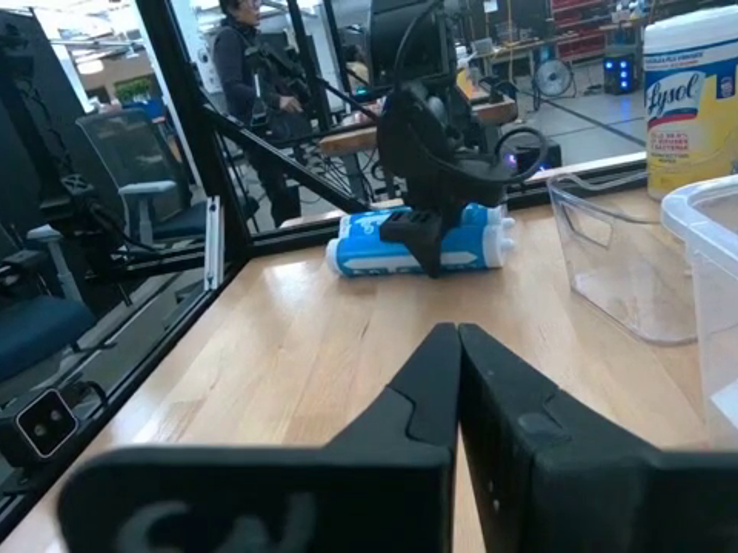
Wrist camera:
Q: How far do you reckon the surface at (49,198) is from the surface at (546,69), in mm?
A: Close to 4500 mm.
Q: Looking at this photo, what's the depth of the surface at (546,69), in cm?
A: 437.9 cm, roughly.
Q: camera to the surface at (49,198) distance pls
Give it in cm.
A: Estimated at 78.9 cm.
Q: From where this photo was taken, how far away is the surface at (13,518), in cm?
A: It's 37.3 cm away.
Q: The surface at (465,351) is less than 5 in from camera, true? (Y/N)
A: Y
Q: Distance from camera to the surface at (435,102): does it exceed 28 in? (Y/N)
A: N
